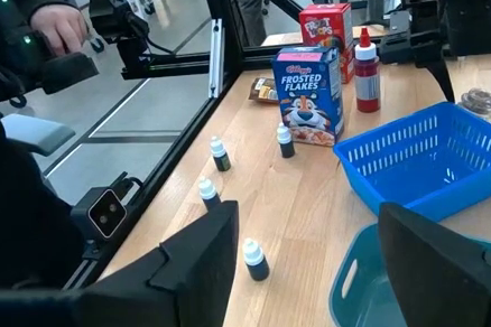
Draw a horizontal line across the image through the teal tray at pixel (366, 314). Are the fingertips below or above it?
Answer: above
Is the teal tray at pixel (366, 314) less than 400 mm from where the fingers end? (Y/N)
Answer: Y
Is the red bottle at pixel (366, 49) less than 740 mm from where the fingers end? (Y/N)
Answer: Y
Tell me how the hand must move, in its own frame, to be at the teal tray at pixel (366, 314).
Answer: right by 60 mm, then down by 166 mm, then forward by 134 mm
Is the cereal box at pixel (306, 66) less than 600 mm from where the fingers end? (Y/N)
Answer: Y
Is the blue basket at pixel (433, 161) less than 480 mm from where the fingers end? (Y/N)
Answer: Y
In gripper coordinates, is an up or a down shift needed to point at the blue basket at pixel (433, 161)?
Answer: down
